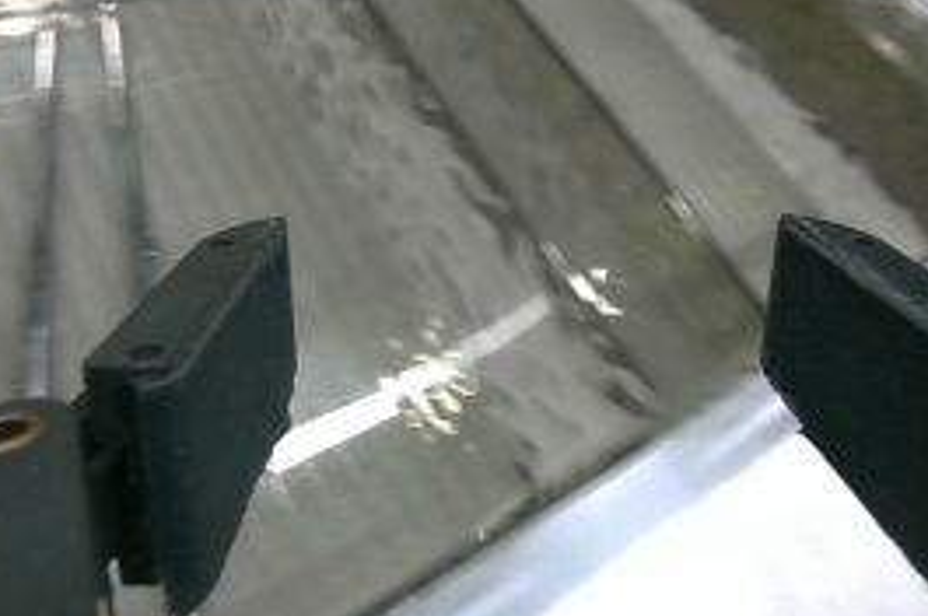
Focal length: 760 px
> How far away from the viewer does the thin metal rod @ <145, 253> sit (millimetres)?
Roughly 241 millimetres
